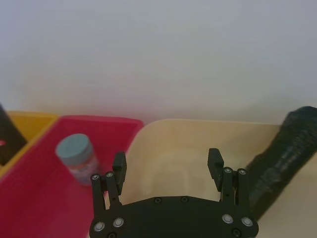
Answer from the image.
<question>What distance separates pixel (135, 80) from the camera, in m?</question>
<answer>0.340</answer>
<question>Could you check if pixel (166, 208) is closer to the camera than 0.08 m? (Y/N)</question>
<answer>N</answer>
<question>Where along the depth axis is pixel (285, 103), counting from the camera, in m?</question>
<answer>0.306</answer>
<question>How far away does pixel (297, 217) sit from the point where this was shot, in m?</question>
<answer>0.252</answer>
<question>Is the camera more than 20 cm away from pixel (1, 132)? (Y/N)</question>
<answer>Y</answer>
